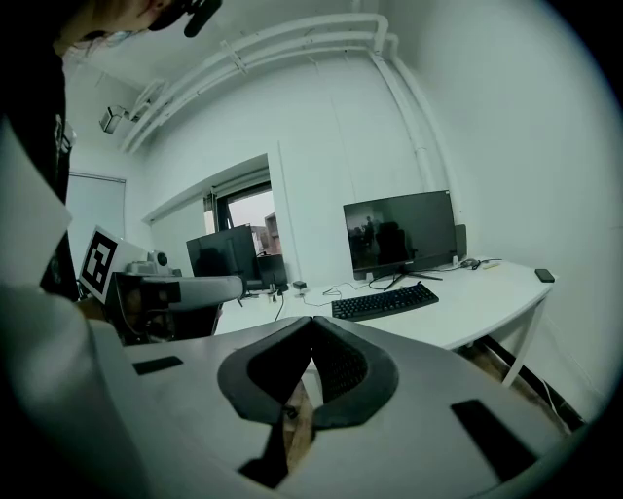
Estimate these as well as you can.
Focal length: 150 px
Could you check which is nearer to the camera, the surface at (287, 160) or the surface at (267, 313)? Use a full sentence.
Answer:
From the camera's viewpoint, the closer of the surface at (287, 160) and the surface at (267, 313) is the surface at (267, 313).
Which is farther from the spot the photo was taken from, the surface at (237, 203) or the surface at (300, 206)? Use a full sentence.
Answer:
Between the surface at (237, 203) and the surface at (300, 206), the more distant from the lens is the surface at (237, 203).
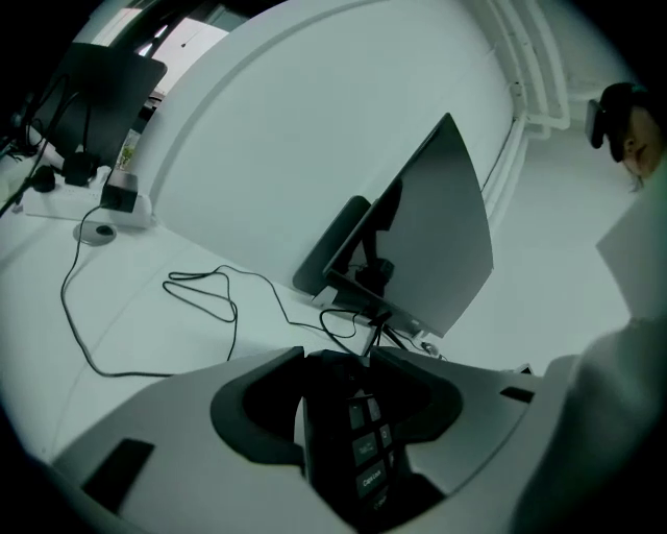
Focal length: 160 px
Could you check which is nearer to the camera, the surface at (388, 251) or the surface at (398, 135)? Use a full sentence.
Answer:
From the camera's viewpoint, the closer of the surface at (388, 251) and the surface at (398, 135) is the surface at (388, 251).
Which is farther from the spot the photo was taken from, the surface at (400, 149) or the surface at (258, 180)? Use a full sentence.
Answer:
Between the surface at (400, 149) and the surface at (258, 180), the more distant from the lens is the surface at (400, 149).
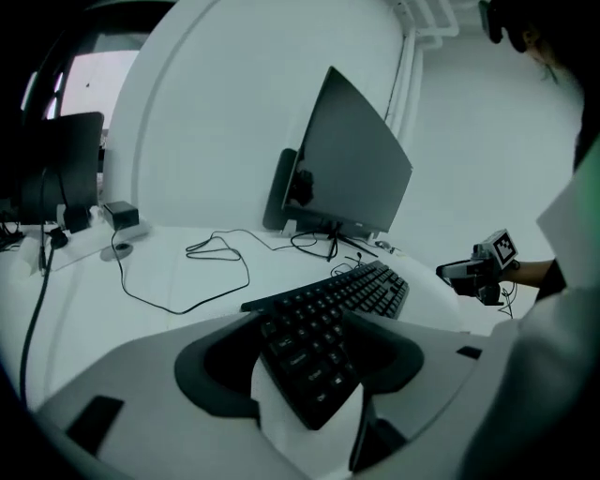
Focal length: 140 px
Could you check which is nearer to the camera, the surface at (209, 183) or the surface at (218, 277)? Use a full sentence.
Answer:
From the camera's viewpoint, the closer of the surface at (209, 183) and the surface at (218, 277) is the surface at (218, 277).
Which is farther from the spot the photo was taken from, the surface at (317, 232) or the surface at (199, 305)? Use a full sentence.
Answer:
Between the surface at (317, 232) and the surface at (199, 305), the more distant from the lens is the surface at (317, 232).
